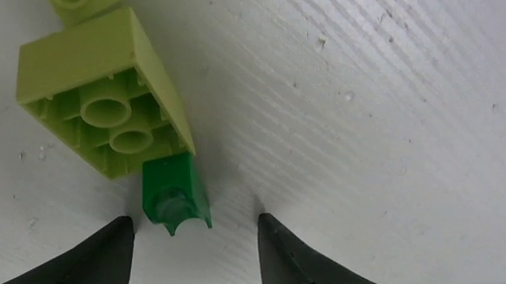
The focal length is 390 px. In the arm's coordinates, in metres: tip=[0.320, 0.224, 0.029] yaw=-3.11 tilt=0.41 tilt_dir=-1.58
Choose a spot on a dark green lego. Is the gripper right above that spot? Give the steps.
Dark green lego: pixel (174, 199)
Spot straight below the gripper: (195, 220)
Gap right in the picture ≈ -0.005 m
Gap up in the picture ≈ 0.022 m
Picture right, in the arm's axes = (cos(yaw), sin(yaw)) = (cos(-3.11), sin(-3.11)) = (-1.000, -0.032)
Picture up, in the arm's axes = (-sin(yaw), cos(yaw)) = (0.032, -1.000)
Move = gap right × picture right + gap up × picture up = -0.005 × (-1.000, -0.032) + 0.022 × (0.032, -1.000) = (0.006, -0.022) m
New position = tip + move = (0.320, 0.224) + (0.006, -0.022) = (0.326, 0.202) m
Length of the move = √(0.006² + (-0.022)²) = 0.023 m
Lined up (within 0.02 m)? 0.023 ≥ 0.02, so no
